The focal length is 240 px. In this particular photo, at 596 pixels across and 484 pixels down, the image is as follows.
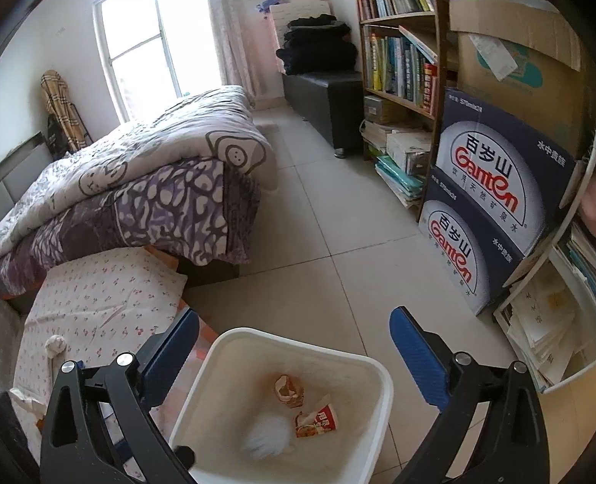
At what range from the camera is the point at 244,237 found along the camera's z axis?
1.729ft

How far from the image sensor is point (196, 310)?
61.2cm

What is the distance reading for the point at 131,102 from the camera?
1744 mm

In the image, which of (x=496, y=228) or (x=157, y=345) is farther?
(x=496, y=228)

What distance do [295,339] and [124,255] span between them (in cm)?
44.3

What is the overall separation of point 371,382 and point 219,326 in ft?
1.467

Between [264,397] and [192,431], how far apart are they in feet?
0.696

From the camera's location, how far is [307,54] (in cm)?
116.1

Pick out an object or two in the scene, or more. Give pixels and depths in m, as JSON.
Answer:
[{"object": "bookshelf", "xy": [399, 64], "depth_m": 0.594}, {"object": "tiled floor", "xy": [334, 240], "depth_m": 0.741}]

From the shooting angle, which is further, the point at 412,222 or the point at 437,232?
the point at 412,222

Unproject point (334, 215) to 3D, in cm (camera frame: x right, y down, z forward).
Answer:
(12.9, -9.4, 82.4)

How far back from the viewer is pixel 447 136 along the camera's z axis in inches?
18.50

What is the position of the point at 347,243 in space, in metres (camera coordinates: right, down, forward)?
(0.152, 0.004, 0.722)

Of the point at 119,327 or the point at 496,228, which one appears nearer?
the point at 119,327

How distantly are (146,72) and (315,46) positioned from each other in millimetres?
1801

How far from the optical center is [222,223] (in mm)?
470

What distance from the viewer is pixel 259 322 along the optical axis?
57.2 centimetres

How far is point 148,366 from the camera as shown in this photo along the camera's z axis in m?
0.061
